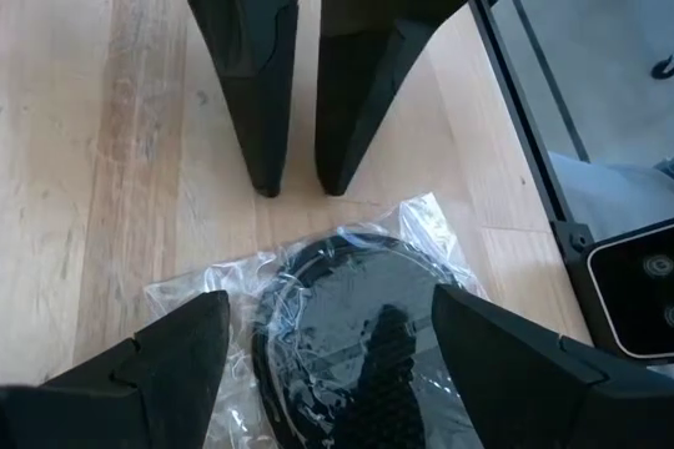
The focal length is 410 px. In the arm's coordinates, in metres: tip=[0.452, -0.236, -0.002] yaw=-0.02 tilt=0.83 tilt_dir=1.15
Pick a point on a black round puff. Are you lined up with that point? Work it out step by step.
Black round puff: at (343, 317)
Where the gripper would land, going straight down: (304, 309)
Offset right in the picture ≈ 0.012 m
Offset up in the picture ≈ -0.002 m
Picture right, in the arm's axes = (cos(yaw), sin(yaw)) = (cos(-0.02), sin(-0.02)) = (1.000, -0.020)
Picture up, in the arm's axes = (-sin(yaw), cos(yaw)) = (0.020, 1.000)
Move = offset right · picture right + offset up · picture up = 0.012 · (1.000, -0.020) + (-0.002) · (0.020, 1.000) = (0.012, -0.002) m
New position = tip + move = (0.452, -0.236) + (0.012, -0.002) = (0.464, -0.238) m
Length of the move = √(0.012² + (-0.002)²) = 0.012 m
Lined up (within 0.02 m)? 0.012 < 0.02, so yes
